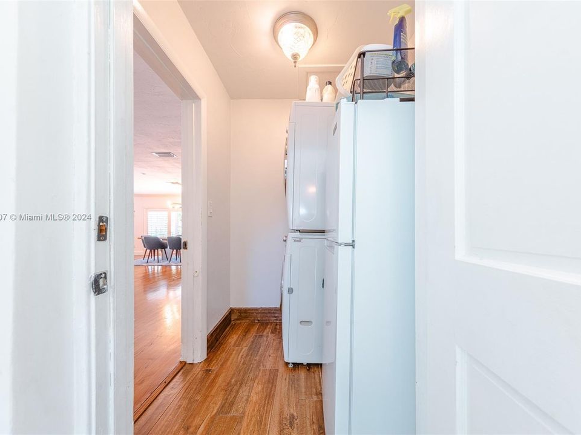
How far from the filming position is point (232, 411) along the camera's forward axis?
4.61ft

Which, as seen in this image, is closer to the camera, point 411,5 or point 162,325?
point 411,5

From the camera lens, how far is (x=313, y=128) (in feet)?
5.97

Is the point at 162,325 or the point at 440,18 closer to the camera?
the point at 440,18

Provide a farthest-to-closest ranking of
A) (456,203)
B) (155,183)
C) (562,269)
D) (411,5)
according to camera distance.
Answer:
(155,183) → (411,5) → (456,203) → (562,269)

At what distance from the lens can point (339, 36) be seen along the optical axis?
1.83 metres

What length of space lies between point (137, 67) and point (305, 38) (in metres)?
1.46

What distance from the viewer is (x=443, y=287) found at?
54 cm

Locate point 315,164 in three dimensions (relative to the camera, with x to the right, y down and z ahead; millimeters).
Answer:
(180, -383, 1827)

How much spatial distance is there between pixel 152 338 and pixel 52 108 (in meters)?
2.34

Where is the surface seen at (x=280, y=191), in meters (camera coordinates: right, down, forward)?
(-0.11, -0.29, 2.78)

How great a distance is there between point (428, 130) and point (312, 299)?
1468mm

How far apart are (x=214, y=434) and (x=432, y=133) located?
160 centimetres

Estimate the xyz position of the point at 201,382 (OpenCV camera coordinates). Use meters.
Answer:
(-0.58, 1.08, 1.66)

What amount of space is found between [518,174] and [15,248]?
2.89 ft

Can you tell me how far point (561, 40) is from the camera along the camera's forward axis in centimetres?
30

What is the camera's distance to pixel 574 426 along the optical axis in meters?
0.28

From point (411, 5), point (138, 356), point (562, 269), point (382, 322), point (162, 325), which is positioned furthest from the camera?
point (162, 325)

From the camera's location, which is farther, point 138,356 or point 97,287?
point 138,356

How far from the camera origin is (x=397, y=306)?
950 mm

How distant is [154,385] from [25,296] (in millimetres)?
1479

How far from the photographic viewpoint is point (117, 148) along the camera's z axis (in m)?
0.68

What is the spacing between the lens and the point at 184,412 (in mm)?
1393
